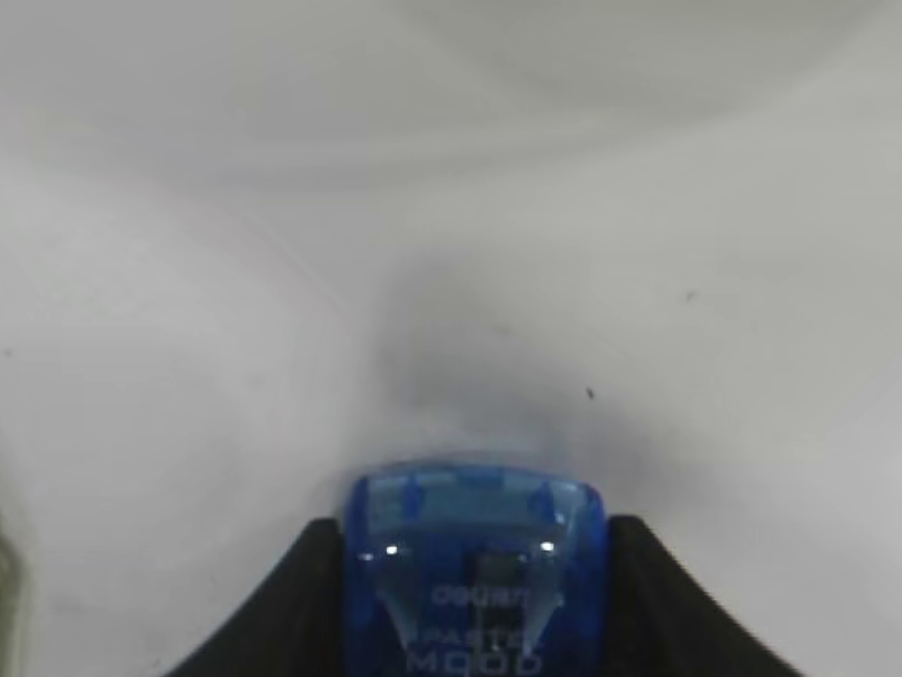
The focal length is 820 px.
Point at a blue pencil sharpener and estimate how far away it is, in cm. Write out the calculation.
Pixel: (471, 659)
Endpoints: (345, 620), (601, 620)
Span in pixels = 601 - 345 = 256 px
Physical span ~ 3.3 cm
Distance = focal length * physical span / span in pixels = 820 * 3.3 / 256 = 10.6 cm
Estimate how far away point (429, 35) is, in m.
0.111
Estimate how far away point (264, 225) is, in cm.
11.3
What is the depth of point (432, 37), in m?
0.112
